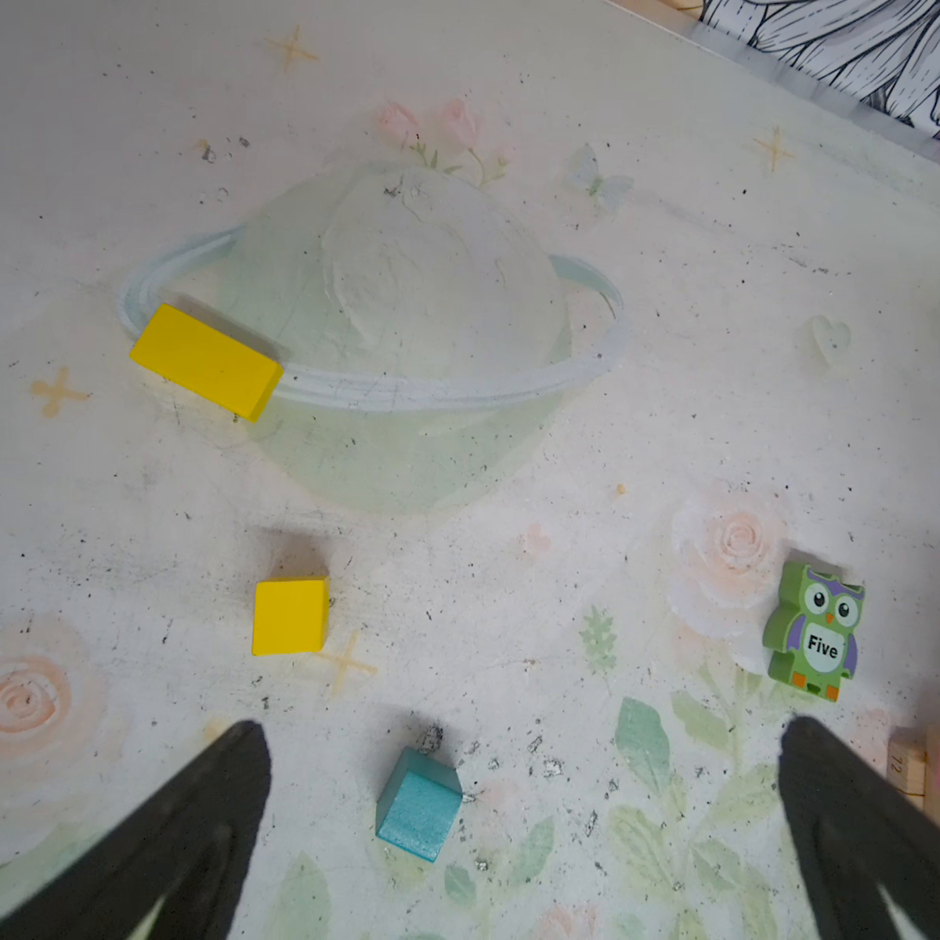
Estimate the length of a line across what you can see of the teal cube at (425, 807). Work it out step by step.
Real size ≈ 3.6 cm
Endpoints: (384, 788), (454, 821)
Apparent size = √((454 − 384)² + (821 − 788)²) = 77 px
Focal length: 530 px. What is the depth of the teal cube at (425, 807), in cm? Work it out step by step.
Depth = focal length × real size ÷ apparent size = 530 × 3.6 ÷ 77 = 24.8 cm
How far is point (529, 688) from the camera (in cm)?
29.4
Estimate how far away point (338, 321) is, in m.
0.295
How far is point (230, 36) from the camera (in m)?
0.300
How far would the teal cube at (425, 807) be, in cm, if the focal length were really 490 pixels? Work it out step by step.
Depth = focal length × real size ÷ apparent size = 490 × 3.6 ÷ 77 = 22.9 cm
